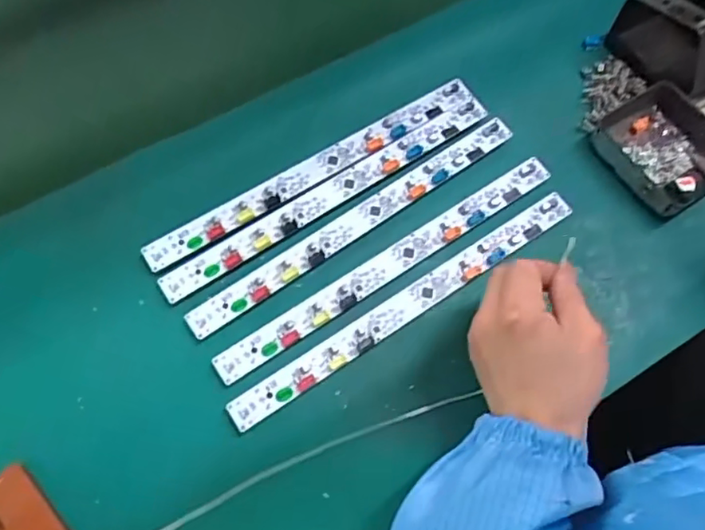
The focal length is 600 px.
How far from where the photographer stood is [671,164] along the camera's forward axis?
473mm

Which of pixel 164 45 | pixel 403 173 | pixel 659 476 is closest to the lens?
pixel 659 476

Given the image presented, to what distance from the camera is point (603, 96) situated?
49.8 cm

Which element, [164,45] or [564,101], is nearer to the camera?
[564,101]

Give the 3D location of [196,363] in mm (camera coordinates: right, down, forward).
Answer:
(-108, 68, 417)

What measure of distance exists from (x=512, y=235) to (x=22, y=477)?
0.37m

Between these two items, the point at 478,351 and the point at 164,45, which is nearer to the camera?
the point at 478,351

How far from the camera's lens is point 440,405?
1.336 ft

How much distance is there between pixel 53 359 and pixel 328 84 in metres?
0.30

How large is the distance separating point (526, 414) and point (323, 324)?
151mm

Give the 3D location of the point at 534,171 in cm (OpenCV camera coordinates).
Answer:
(14.2, -7.3, 46.7)

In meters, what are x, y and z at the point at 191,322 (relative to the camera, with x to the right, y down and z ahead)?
(-0.113, 0.041, 0.422)

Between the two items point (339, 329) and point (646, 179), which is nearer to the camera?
point (339, 329)

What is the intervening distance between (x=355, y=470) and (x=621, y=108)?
0.35 meters

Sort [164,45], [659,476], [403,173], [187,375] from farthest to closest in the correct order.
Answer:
[164,45], [403,173], [187,375], [659,476]

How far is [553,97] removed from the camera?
0.52 metres

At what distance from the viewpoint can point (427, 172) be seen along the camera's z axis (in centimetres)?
46.4

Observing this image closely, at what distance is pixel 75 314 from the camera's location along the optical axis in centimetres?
43.3

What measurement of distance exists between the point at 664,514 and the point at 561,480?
0.05 meters

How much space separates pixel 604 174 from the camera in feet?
1.55

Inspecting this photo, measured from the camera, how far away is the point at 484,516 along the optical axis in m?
0.31

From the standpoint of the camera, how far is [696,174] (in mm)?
449

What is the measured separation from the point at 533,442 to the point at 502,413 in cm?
2.6
